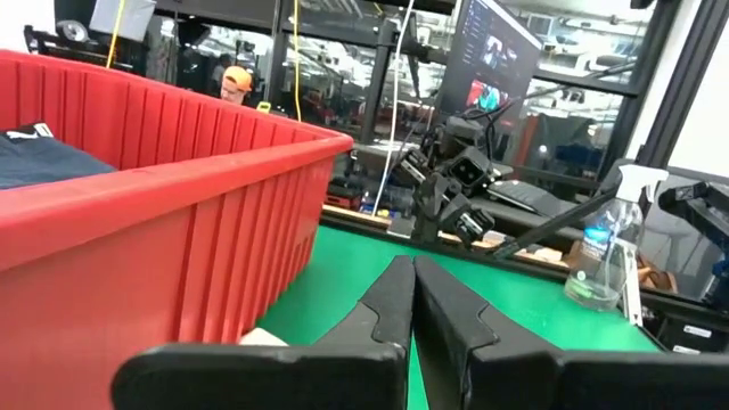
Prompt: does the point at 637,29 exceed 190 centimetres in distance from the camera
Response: yes

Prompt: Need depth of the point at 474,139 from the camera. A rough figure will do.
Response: 61 centimetres

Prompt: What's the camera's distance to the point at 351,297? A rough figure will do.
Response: 51 centimetres

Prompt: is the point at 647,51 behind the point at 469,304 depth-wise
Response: yes

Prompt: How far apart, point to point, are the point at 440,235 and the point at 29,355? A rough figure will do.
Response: 72 centimetres

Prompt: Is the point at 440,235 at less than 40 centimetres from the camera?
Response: no

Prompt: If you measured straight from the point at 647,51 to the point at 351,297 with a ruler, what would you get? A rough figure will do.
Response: 361 centimetres

